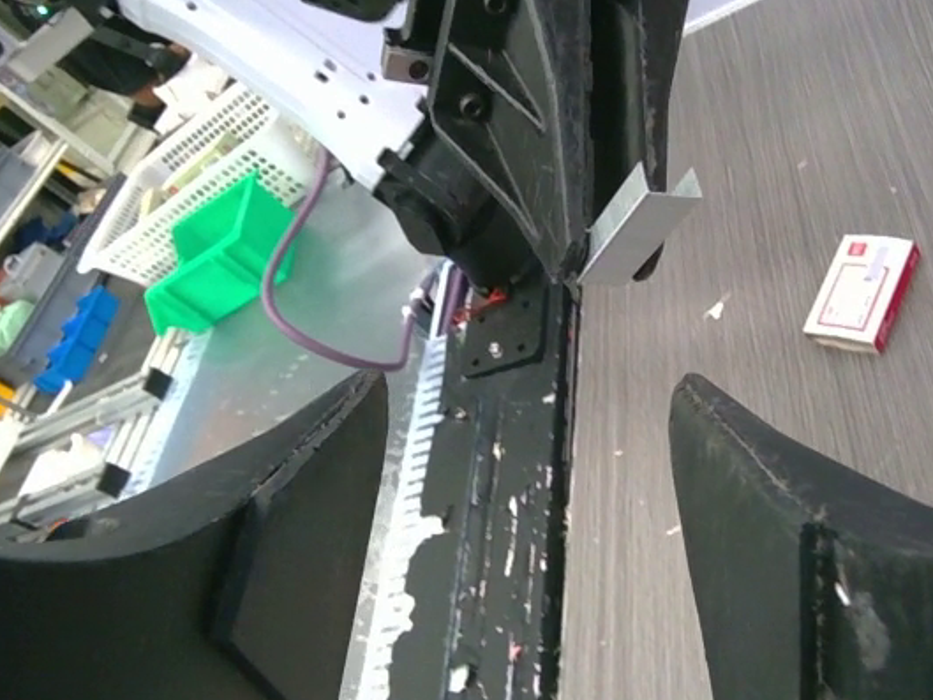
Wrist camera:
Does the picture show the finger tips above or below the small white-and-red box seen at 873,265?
Below.

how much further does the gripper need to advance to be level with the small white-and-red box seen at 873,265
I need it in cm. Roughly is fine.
20cm.

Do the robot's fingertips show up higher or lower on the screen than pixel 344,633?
Higher.

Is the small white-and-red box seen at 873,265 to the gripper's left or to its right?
Right.

